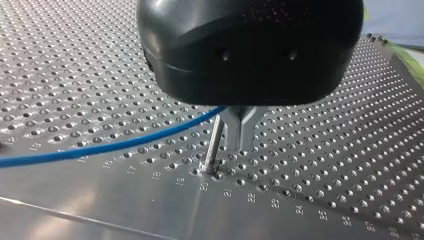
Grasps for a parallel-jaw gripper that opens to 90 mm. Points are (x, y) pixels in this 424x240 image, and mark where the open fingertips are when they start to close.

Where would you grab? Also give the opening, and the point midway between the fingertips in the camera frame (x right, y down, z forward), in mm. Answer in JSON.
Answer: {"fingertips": [[138, 132], [149, 157]], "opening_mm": 35, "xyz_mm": [-64, 13, 271]}

